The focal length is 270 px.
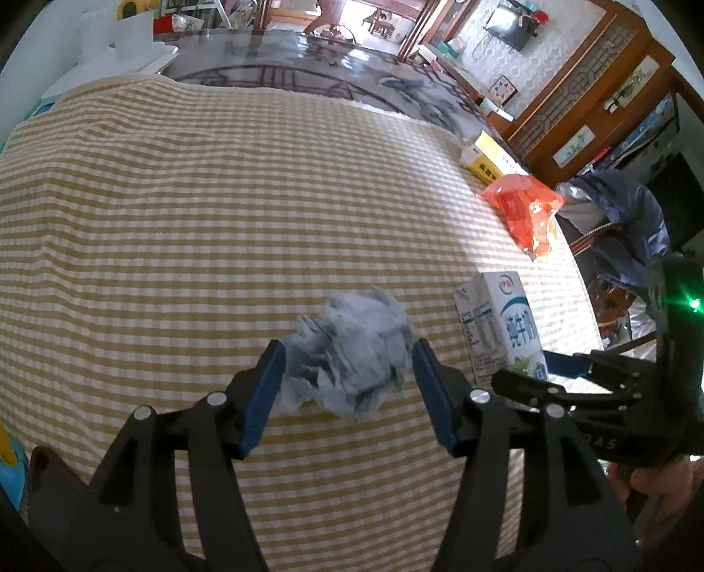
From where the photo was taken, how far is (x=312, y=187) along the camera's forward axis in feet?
0.674

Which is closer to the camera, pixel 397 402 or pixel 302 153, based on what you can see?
pixel 397 402

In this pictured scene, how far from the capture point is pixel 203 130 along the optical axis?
0.195 meters

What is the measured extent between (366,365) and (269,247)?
10.1cm

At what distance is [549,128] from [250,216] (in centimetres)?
264.6

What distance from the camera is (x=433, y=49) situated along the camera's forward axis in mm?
2480

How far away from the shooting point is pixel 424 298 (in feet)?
0.646

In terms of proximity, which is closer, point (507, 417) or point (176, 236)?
point (507, 417)

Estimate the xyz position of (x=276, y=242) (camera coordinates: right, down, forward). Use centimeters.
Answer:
(-4.9, -2.2, 17.4)

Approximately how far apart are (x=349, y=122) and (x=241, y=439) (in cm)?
29.7

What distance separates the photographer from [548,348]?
0.228 m

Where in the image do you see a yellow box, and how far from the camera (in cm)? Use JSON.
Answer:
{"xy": [486, 159], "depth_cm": 28.9}

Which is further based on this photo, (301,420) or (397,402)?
(397,402)

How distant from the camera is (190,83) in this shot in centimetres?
22.6

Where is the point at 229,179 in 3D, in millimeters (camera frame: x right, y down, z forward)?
(-92, -74, 183)

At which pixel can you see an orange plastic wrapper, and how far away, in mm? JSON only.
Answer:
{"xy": [526, 209], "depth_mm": 230}

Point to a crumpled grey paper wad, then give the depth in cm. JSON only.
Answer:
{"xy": [352, 352], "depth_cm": 11.3}

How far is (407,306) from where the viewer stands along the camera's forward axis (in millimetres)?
188

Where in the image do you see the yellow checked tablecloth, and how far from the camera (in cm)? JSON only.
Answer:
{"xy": [220, 220], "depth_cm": 16.7}

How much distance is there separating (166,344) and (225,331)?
0.121 ft

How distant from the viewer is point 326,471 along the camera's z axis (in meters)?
0.123
